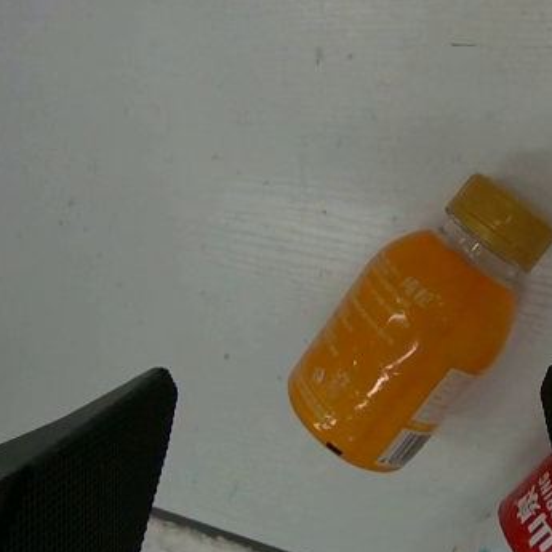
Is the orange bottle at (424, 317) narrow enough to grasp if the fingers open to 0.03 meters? nope
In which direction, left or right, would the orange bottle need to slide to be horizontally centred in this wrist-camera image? left
